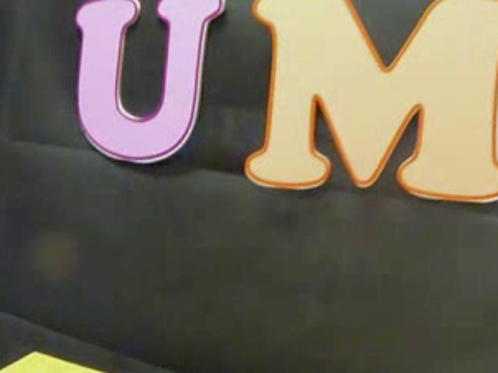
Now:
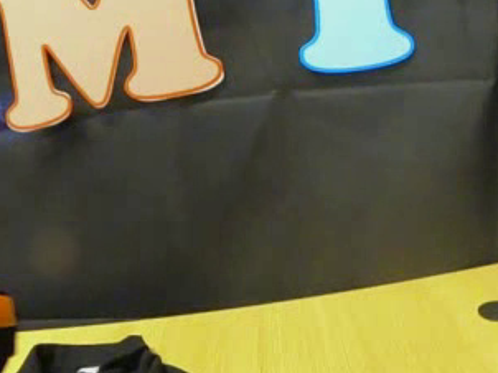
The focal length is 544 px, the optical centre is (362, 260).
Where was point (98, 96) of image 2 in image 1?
[364, 173]
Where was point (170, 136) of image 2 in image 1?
[429, 239]
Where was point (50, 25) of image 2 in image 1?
[329, 74]
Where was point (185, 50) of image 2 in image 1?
[477, 151]
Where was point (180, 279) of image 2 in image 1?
out of view
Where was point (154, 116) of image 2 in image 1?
[418, 212]
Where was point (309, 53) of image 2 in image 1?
out of view
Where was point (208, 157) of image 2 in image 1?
[470, 275]
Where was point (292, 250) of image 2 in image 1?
out of view
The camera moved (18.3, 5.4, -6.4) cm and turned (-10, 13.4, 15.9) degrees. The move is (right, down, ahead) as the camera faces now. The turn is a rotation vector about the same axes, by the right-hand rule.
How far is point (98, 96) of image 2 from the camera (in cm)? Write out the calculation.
Same point in image 1: (364, 173)
Lens distortion: too large to triangulate
Depth by eye ≈ 69.1 cm
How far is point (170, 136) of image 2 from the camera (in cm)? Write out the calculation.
Same point in image 1: (429, 239)
Lens distortion: too large to triangulate
Depth by eye ≈ 73.2 cm
